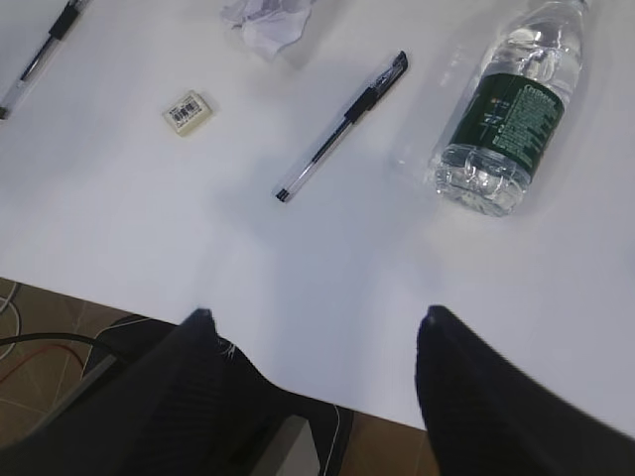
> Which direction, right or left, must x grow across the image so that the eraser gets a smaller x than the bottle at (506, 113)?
Right
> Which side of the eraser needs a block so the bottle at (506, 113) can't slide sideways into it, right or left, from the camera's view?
Right
